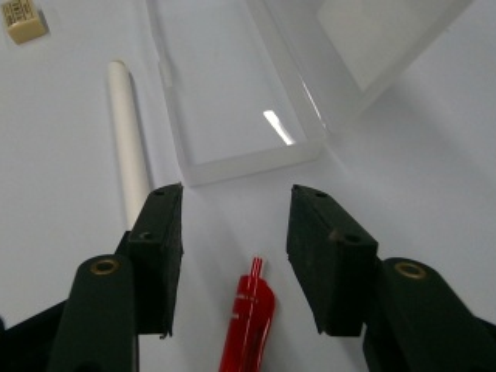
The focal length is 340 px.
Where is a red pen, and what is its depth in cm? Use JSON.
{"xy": [248, 318], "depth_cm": 13.5}
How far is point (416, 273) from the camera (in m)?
0.064
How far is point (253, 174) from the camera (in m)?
0.172
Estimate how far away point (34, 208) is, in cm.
17.4
